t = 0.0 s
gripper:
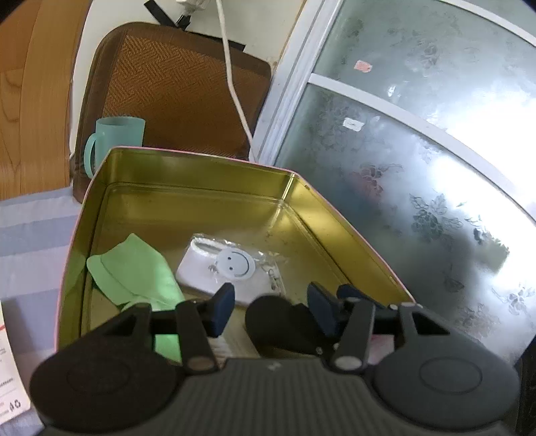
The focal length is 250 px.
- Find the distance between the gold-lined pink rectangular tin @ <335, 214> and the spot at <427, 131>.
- 20.9 centimeters.
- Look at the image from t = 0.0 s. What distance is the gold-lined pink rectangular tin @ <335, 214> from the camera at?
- 33.3 centimeters.
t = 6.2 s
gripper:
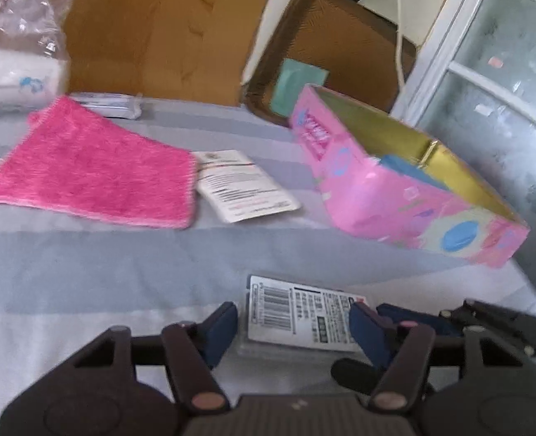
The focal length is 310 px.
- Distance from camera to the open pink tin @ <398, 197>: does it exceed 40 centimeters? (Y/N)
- N.
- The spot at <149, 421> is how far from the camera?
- 5.0 centimeters.
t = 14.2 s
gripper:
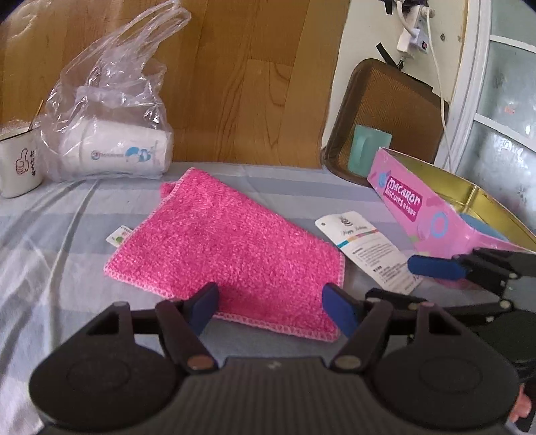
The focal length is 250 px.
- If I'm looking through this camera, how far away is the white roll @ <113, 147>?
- 24.6 centimeters.
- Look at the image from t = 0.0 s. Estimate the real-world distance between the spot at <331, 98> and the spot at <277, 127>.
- 12.8 centimeters.
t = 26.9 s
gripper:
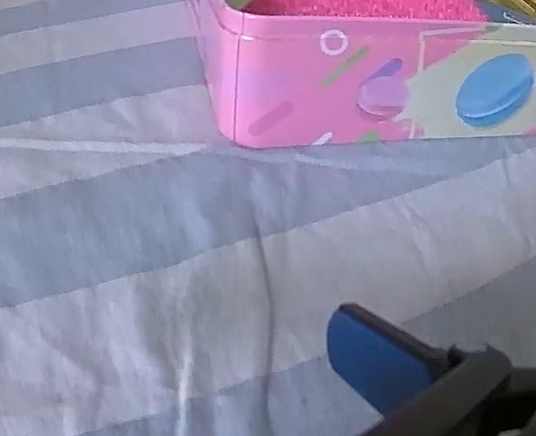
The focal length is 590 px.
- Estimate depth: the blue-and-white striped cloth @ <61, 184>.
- 25.1 centimeters.
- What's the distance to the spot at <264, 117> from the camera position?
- 27.2 centimeters.
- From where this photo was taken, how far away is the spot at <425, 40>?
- 25.8 centimeters.
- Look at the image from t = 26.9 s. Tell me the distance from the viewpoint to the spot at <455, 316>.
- 22.1 centimeters.
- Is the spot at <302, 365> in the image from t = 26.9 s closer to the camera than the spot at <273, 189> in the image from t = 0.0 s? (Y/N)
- Y.
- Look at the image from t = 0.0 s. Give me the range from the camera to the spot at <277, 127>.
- 49.4 centimeters.
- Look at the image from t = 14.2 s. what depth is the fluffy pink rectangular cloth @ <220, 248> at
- 18.6 centimeters.
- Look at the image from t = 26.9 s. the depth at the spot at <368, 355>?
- 12.4 centimeters.
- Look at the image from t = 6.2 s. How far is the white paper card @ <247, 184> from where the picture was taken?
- 24.6 centimeters.
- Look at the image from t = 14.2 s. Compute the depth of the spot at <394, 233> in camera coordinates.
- 28.5 centimeters.
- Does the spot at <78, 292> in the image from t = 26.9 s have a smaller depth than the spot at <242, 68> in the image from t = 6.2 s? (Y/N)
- Y.
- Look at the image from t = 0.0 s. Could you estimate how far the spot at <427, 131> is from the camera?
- 32.1 centimeters.
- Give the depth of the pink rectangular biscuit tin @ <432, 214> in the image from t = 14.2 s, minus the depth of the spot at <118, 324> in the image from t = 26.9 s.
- 3.9 centimeters.
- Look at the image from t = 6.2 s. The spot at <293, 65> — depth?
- 46.4 centimeters.
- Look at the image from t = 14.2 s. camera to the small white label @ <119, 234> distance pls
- 18.6 centimeters.
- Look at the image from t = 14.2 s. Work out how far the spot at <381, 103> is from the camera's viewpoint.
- 44.4 centimeters.
